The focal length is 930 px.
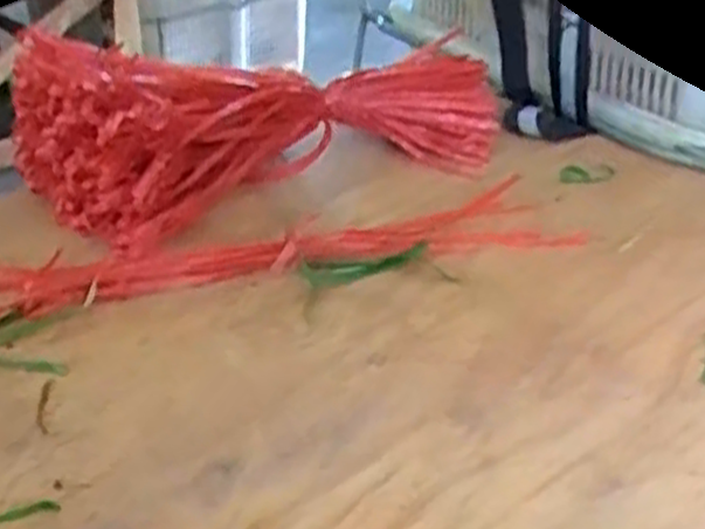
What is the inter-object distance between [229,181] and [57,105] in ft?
0.392

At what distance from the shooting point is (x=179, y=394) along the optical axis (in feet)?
1.445

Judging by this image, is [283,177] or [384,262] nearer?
[384,262]

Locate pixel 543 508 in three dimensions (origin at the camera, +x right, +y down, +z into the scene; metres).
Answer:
(0.079, 0.101, 0.390)

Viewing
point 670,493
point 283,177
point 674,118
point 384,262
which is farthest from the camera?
point 674,118

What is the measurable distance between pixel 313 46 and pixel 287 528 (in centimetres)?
178.2

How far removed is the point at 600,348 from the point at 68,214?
312 millimetres

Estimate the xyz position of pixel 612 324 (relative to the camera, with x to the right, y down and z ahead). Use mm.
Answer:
(139, 32, 505)

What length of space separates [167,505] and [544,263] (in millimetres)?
273

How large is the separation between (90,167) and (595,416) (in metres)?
0.307

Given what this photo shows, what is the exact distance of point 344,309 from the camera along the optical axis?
515 millimetres

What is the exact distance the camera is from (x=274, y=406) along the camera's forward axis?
1.431 ft

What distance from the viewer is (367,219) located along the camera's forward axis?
58.6 centimetres

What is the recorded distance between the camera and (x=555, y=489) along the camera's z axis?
15.69 inches

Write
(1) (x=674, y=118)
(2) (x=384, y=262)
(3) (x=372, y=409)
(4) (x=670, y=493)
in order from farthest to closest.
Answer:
(1) (x=674, y=118) > (2) (x=384, y=262) > (3) (x=372, y=409) > (4) (x=670, y=493)

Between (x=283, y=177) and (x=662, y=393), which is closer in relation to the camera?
(x=662, y=393)

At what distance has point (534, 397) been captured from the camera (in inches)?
17.89

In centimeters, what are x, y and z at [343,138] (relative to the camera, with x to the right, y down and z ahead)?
(-0.7, -9.0, 66.5)

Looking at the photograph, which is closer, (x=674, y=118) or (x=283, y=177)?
(x=283, y=177)

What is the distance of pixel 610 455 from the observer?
1.377 ft

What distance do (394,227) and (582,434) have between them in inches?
7.73

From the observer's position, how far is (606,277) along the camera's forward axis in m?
0.545

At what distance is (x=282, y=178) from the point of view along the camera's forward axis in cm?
63.6
